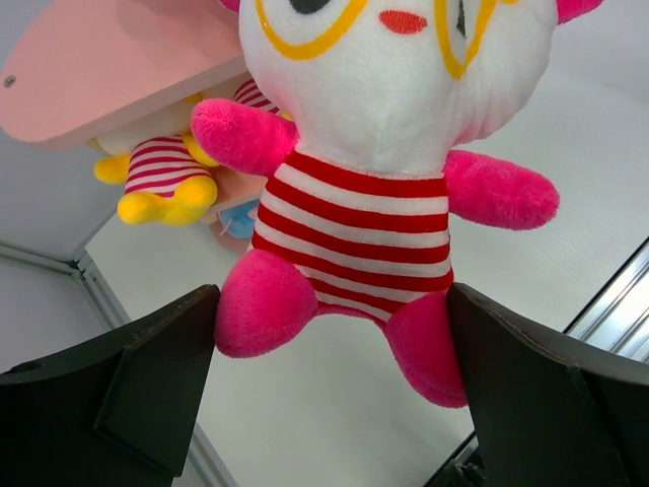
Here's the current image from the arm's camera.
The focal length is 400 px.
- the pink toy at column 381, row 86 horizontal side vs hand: right
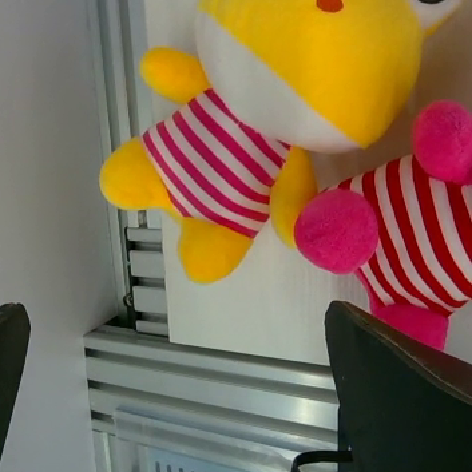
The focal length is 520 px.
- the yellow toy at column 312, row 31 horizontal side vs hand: right
